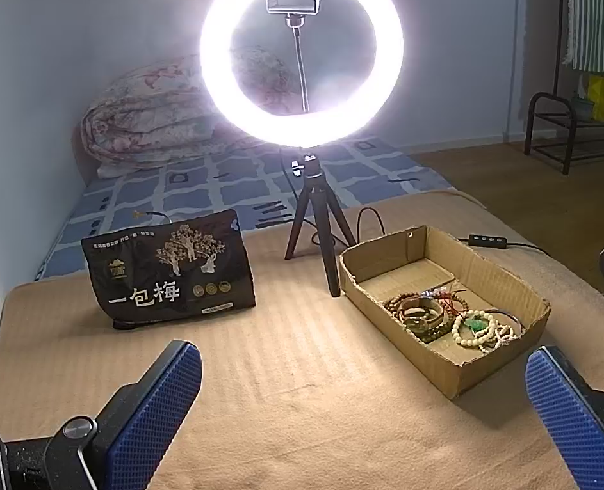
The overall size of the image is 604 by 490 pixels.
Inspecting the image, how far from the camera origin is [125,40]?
4.490 ft

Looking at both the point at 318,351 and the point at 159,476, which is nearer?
the point at 159,476

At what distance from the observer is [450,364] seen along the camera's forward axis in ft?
1.201

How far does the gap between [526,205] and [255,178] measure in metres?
1.122

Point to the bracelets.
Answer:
(481, 330)

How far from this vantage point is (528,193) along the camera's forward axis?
152.7 cm

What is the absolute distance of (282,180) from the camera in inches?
40.68

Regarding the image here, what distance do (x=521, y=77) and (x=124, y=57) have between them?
7.032 ft

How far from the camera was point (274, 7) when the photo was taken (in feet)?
1.430

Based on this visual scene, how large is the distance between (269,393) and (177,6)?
5.075 feet

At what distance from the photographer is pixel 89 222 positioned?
94.4cm

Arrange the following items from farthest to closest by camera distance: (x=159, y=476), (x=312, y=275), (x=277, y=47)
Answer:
(x=277, y=47) > (x=312, y=275) > (x=159, y=476)

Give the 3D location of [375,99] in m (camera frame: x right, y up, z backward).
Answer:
(0.095, 0.196, -0.498)

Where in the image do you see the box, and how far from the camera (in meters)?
(487, 272), 0.509 meters

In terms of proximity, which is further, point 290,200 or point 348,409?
point 290,200

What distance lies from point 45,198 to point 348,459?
945mm

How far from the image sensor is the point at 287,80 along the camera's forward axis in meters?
1.213

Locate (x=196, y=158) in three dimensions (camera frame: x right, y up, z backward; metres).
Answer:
(-0.354, 0.279, -1.252)

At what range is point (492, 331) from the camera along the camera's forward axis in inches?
17.68
